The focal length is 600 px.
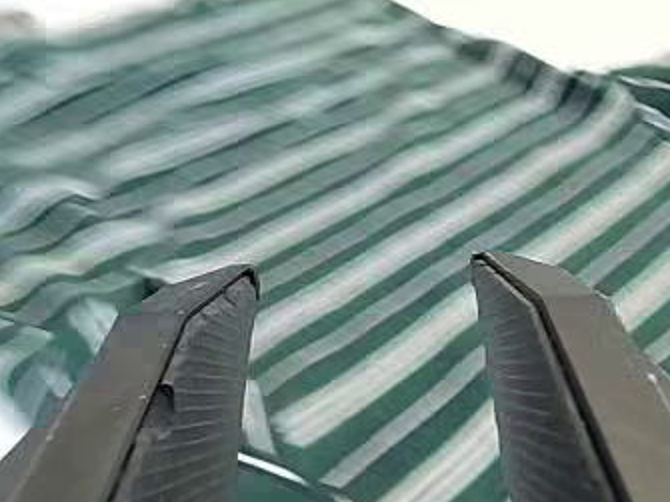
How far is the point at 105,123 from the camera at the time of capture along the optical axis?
1.028 ft

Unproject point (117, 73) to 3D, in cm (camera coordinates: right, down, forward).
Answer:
(-12.7, -10.4, 34.8)

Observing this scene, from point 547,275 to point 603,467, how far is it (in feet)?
0.099

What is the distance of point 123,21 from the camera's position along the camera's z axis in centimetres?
39.3

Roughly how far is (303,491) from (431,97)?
0.240 meters

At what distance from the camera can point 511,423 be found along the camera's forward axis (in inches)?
3.16

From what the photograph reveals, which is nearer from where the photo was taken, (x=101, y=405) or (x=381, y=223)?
(x=101, y=405)

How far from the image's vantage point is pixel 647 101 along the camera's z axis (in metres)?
0.334

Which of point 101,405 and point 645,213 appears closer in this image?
point 101,405

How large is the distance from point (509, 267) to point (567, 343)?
0.78 inches

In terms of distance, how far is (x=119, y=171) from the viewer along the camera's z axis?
0.286 metres

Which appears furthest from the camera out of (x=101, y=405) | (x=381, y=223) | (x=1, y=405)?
(x=381, y=223)

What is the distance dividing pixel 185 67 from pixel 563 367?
0.337m

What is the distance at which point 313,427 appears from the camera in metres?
0.198

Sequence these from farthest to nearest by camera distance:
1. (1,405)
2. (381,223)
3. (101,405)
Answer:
(381,223) > (1,405) > (101,405)

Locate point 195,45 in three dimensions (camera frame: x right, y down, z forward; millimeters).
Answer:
(-88, -130, 377)

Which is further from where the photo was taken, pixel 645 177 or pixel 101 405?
pixel 645 177

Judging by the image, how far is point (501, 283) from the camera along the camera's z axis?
0.085 m

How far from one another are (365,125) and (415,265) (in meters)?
0.105

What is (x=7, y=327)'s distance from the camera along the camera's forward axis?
8.47 inches

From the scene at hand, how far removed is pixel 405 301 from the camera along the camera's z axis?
239 mm

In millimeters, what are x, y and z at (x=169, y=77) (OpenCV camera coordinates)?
(-97, -102, 350)

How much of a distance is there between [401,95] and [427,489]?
0.231 metres
